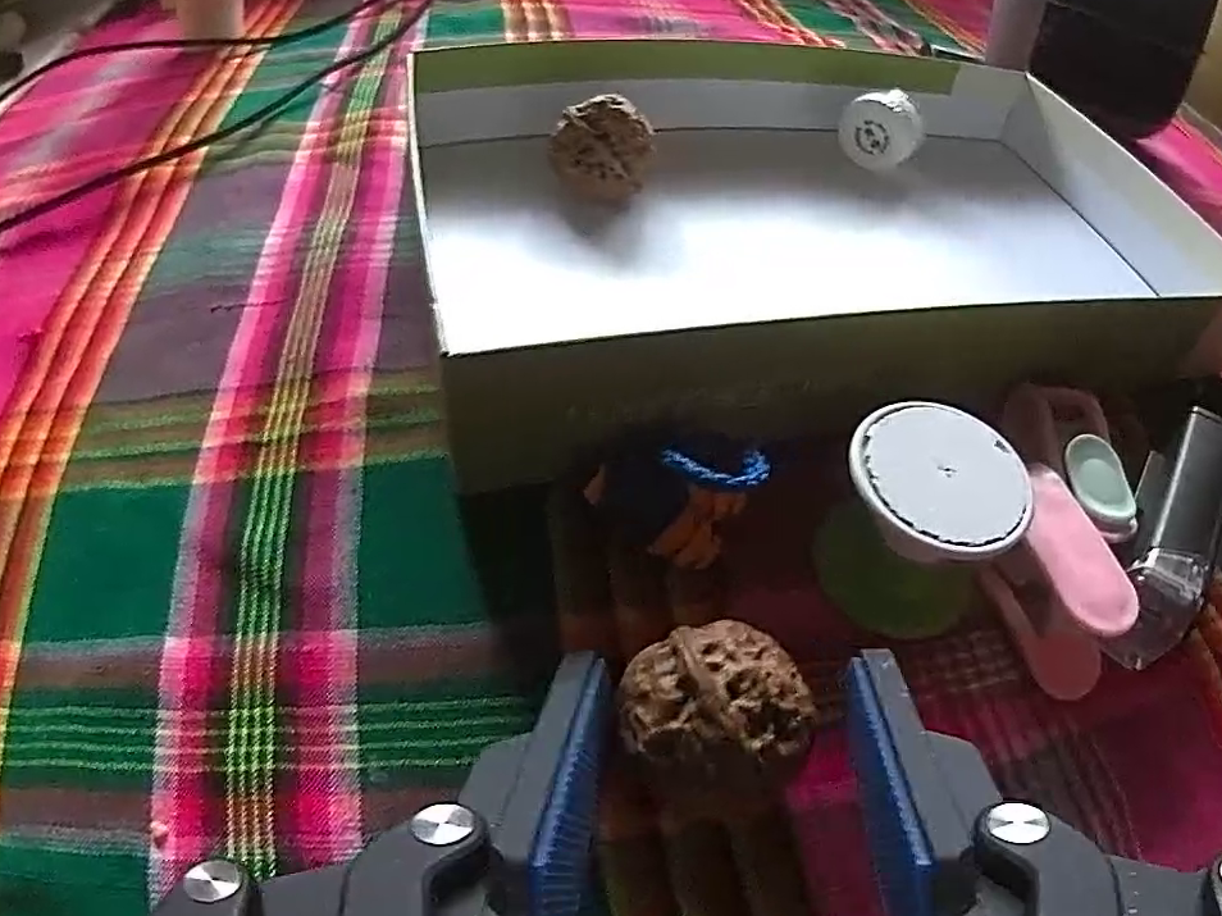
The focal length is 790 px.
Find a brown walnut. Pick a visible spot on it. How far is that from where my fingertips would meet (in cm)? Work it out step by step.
Where the fingertips would meet: pixel (724, 676), depth ~ 13.1 cm
Brown walnut: pixel (715, 730), depth ~ 10.6 cm
Forward = object depth - fingertip depth = 10.6 - 13.1 = -2.5 cm
Right of the fingertips ~ -0.1 cm
Down from the fingertips ~ 0.2 cm
Straight-line distance = sqrt(forward**2 + right**2 + down**2) = sqrt((-2.5)**2 + (-0.1)**2 + 0.2**2) = 2.5 cm
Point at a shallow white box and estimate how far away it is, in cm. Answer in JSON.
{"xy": [830, 356], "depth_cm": 15.1}
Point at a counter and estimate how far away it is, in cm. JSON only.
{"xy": [87, 497], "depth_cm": 12.8}
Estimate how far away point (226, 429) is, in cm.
14.7
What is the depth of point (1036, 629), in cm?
14.0
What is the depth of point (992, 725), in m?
0.14
